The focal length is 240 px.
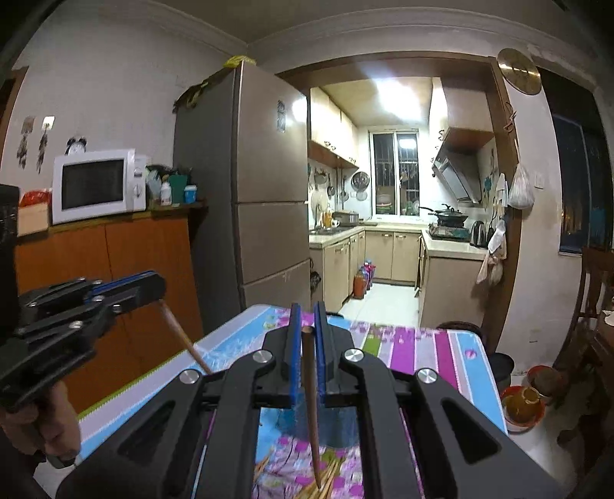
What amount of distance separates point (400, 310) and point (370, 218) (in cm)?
161.1

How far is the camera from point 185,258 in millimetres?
971

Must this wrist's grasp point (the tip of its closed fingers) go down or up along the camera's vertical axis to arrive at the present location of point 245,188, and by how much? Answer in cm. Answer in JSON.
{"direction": "up", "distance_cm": 30.9}

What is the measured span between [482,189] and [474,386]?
1.938 metres

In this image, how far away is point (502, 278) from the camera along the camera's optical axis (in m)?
1.088

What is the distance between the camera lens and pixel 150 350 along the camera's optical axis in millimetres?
786

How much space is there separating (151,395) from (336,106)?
116.82 inches

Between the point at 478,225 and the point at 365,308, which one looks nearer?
the point at 478,225

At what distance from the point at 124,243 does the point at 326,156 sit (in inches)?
92.36

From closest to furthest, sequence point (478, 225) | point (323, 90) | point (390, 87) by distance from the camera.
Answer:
point (478, 225) → point (390, 87) → point (323, 90)

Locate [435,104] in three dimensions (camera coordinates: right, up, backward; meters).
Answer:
(1.195, 1.402, -1.638)

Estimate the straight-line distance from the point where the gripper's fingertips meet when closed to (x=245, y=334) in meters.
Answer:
0.580

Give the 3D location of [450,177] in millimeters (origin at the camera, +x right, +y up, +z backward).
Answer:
(1548, 829, -2128)

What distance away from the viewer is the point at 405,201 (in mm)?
3318

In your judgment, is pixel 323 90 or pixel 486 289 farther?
pixel 323 90

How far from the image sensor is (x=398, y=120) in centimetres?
278.0

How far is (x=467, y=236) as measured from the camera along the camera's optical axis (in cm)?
176.3

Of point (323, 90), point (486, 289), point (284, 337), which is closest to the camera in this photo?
point (284, 337)

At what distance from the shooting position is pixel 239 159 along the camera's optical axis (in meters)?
0.881

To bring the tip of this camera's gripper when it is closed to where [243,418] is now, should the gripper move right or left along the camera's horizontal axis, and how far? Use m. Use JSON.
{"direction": "left", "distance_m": 0.019}

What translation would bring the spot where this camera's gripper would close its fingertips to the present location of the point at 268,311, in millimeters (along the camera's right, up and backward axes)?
(-138, -162, -659)

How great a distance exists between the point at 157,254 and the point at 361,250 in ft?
8.044

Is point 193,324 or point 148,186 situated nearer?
point 148,186

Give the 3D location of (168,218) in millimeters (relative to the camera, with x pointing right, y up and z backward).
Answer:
(-595, 151, -868)

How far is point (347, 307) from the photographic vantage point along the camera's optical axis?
2.486 metres

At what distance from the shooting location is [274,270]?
114.7 centimetres

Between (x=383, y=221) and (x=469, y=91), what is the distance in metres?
2.317
